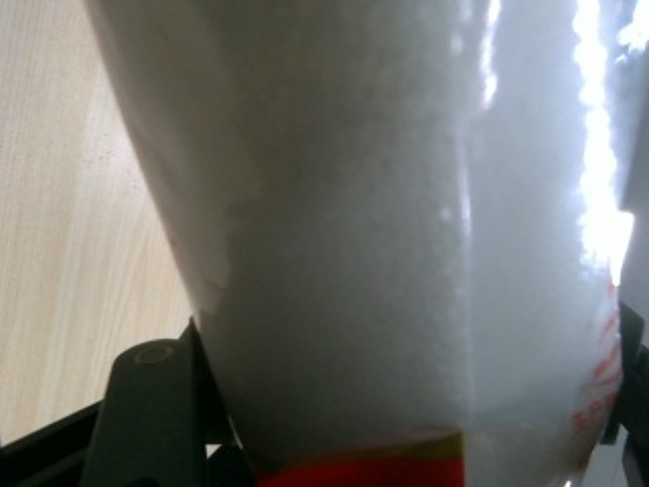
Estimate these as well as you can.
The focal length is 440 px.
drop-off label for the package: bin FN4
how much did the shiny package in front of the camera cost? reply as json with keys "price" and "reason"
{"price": null, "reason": "can't tell, the photo doesn't show what it cost"}

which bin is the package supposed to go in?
it's supposed to go in bin FN4.

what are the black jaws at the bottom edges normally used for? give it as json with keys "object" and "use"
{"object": "black gripper jaws", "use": "grabbing and holding things"}

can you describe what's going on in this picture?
a shiny, whitish plastic-wrapped package fills most of the view, with a red patch at the bottom and some red print on the right side. black gripper fingers show at the lower left and right edges. there's a light wood-grain surface on the left.

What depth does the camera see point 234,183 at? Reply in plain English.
The depth is 5.8 cm.

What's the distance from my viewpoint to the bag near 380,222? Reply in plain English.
5.5 cm from the camera.

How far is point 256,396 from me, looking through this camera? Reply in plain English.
It's about 7.1 cm away.

